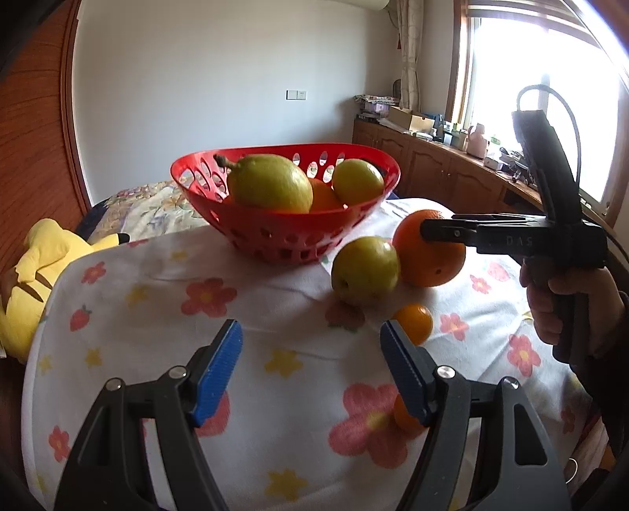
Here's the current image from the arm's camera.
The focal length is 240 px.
### Give the depth of pixel (468, 377) relative to the camera. (Unit: mm) A rough figure will do.
154

### How far does pixel (217, 147) sit from pixel (193, 159), in mm? A rough figure will do.
1822

### Which has the larger distance to the camera, pixel (483, 233) or pixel (193, 159)?
pixel (193, 159)

### What's nearer the camera in this picture, pixel (483, 244) or pixel (217, 144)?
pixel (483, 244)

### depth from camera for pixel (427, 90)
(Unit: mm) A rough figure will do.
1509

### Give the depth of pixel (217, 147) relative to the camera. (Unit: mm) A rough figure will do.
1741

### If you stretched a string from pixel (483, 244) straight to pixel (427, 90), how long would it be, in mm? A rough figure will do.
2169

